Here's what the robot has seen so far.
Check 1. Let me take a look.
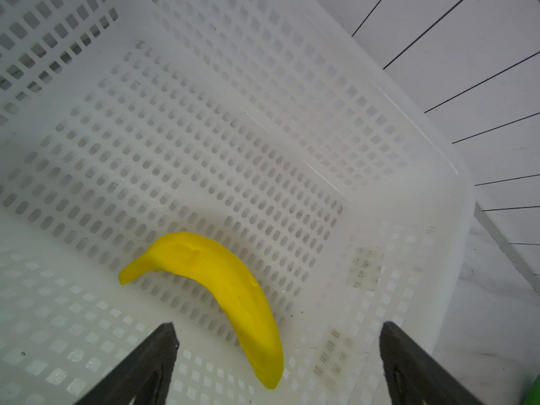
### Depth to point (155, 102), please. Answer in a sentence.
It's roughly 20.3 cm from the lens.

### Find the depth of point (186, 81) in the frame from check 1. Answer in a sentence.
The camera is 21.1 cm from point (186, 81) in the frame from check 1.

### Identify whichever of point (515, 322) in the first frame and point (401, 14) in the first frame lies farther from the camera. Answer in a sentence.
My answer is point (515, 322) in the first frame.

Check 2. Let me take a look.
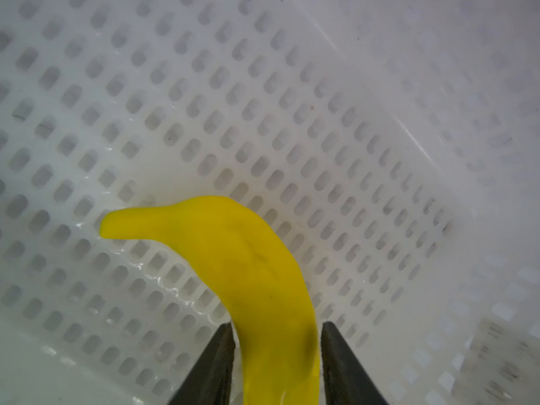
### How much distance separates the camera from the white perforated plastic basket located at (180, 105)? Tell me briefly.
9.8 cm from the camera.

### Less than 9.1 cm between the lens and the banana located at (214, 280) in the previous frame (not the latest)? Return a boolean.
False

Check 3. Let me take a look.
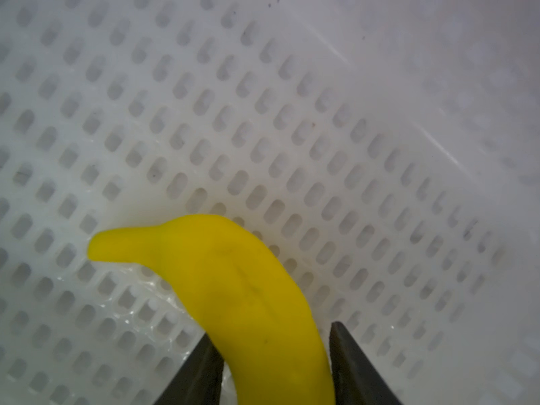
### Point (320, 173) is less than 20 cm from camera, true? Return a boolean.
True

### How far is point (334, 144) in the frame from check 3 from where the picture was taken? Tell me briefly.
9.6 cm or so.

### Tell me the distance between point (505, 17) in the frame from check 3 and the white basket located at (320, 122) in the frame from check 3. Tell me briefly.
About 8.6 cm apart.

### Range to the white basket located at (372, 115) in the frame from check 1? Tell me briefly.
Roughly 18.2 cm from the viewpoint.

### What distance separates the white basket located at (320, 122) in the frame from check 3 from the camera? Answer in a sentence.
It's about 9.4 cm away.

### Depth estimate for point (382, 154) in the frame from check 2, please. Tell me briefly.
Close to 11.9 cm.

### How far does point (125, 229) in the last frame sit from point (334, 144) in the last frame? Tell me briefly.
Around 9.1 cm.

